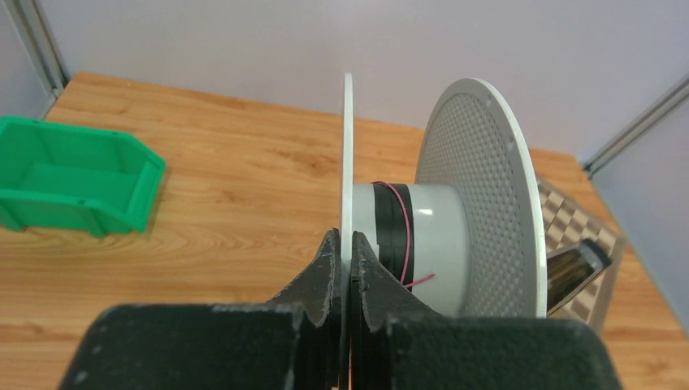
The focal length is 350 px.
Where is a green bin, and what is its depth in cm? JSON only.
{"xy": [80, 172], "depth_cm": 49.4}
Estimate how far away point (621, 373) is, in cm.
54.1
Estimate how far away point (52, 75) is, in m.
0.590
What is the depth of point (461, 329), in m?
0.033
